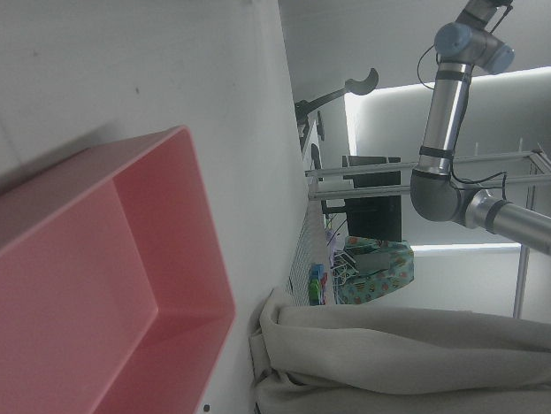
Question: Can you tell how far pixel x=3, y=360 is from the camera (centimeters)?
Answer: 30.0

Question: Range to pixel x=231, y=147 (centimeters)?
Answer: 80.8

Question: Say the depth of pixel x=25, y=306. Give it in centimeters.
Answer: 32.3

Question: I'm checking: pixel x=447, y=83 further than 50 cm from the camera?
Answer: Yes.

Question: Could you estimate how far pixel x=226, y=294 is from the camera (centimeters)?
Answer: 48.2

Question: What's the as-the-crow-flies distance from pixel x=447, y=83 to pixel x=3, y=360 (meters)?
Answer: 0.999

